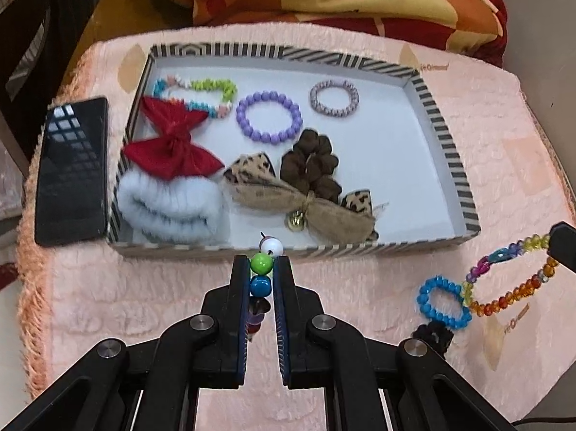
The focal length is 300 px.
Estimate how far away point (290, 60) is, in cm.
31.9
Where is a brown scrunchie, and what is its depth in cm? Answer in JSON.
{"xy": [310, 165], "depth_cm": 25.4}
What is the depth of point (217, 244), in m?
0.23
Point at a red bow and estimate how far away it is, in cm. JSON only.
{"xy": [166, 156], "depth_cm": 22.0}
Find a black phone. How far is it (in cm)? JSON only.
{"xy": [72, 167], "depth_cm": 24.2}
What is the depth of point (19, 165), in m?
0.37
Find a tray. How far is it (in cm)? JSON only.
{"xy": [396, 148], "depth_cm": 30.4}
